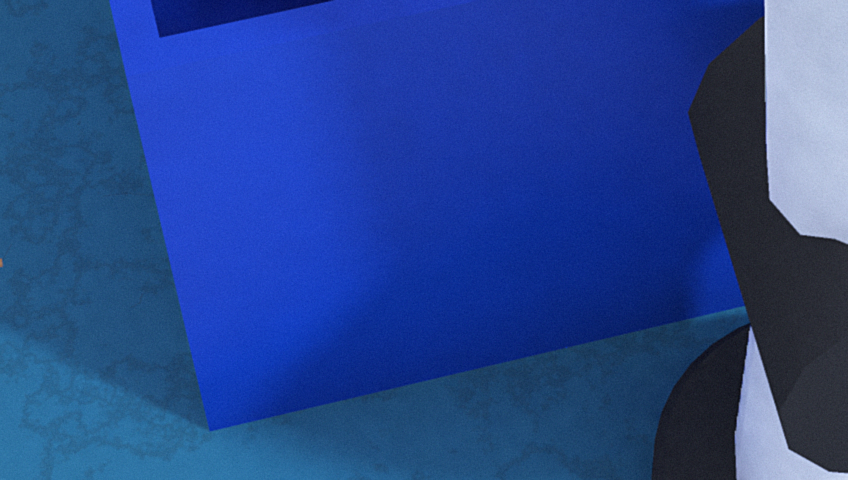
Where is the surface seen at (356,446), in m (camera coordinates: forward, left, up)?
(0.880, 0.027, -0.081)

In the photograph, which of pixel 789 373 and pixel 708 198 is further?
pixel 708 198

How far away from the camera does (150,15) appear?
722 millimetres

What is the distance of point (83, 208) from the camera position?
0.953 metres

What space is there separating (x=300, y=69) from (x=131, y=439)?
0.730 ft

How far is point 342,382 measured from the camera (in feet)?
2.892

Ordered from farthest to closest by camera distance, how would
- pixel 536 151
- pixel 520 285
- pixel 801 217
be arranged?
1. pixel 520 285
2. pixel 536 151
3. pixel 801 217

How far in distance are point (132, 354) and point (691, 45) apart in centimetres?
27.8

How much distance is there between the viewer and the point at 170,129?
28.86 inches

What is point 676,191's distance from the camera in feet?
2.733

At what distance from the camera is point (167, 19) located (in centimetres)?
100.9

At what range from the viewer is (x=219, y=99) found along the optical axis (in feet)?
2.386

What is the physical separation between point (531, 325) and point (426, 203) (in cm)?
10.3

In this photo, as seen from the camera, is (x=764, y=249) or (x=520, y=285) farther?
(x=520, y=285)

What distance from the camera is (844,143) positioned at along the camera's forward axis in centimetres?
61.4

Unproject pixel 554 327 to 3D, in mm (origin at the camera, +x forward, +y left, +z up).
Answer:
(888, -52, -35)

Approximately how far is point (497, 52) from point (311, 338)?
16.2 centimetres

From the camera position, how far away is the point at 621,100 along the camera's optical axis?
2.560 ft

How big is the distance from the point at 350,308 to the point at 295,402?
6.2cm

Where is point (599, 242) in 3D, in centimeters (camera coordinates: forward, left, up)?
(84.8, -6.6, -0.1)

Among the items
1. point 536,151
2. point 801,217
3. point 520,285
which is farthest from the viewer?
point 520,285

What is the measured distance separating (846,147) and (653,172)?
0.207 meters
